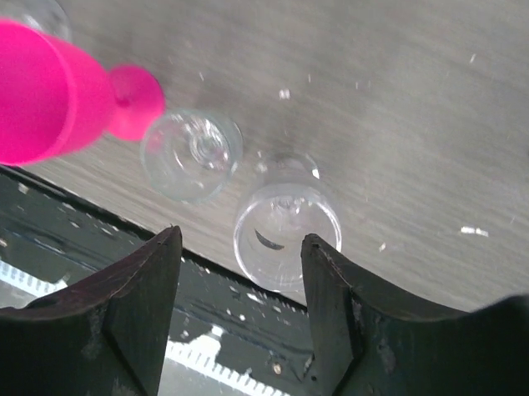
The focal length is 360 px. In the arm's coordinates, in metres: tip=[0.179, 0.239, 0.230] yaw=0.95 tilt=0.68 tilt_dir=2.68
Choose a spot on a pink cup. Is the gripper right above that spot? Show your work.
Pink cup: pixel (34, 99)
Spot straight below the gripper: (252, 209)
Error right in the image ≈ -0.167 m
Error up in the image ≈ 0.063 m
Image right, in the arm's axes = (cos(yaw), sin(yaw)) = (cos(0.95), sin(0.95)) = (0.582, 0.813)
Image up, in the arm's axes = (-sin(yaw), cos(yaw)) = (-0.813, 0.582)
Move = error right × image right + error up × image up = -0.167 × (0.582, 0.813) + 0.063 × (-0.813, 0.582) = (-0.148, -0.099) m
Goal = tip + move = (0.179, 0.239) + (-0.148, -0.099) = (0.031, 0.140) m
Length of the move = √((-0.148)² + (-0.099)²) = 0.178 m
Lined up (within 0.02 m)? 0.178 ≥ 0.02, so no
